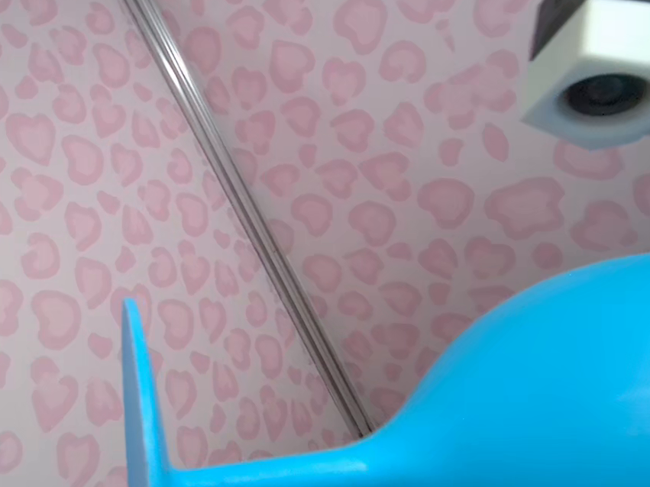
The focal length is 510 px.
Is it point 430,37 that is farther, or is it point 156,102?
point 156,102

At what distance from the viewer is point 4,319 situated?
1.725 ft

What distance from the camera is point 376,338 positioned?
96.2 centimetres

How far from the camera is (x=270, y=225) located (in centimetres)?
93.8

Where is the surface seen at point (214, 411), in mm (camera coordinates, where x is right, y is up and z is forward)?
(-167, -237, 757)

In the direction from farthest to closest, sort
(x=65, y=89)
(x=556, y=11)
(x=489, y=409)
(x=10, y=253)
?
(x=65, y=89) → (x=10, y=253) → (x=556, y=11) → (x=489, y=409)

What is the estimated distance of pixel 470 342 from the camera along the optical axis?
0.129 m

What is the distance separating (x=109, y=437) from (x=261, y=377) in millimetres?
304

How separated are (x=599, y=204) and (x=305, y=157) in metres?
0.380

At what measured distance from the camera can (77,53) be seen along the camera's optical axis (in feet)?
2.328

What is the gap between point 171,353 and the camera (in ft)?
2.354

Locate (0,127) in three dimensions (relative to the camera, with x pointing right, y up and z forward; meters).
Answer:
(-0.415, 0.144, 0.579)

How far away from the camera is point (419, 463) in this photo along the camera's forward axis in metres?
0.115

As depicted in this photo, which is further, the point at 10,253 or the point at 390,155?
the point at 390,155

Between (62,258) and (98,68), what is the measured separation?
11.96 inches

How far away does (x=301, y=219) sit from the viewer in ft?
2.992

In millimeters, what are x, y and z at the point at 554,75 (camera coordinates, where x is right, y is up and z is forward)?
(61, 45, 175)

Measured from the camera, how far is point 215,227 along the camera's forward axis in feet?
2.822

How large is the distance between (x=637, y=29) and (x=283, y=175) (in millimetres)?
743

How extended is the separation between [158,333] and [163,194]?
0.694 feet

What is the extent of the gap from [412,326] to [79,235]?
558mm

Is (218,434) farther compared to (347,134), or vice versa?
(347,134)

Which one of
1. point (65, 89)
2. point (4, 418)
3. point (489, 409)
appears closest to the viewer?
point (489, 409)
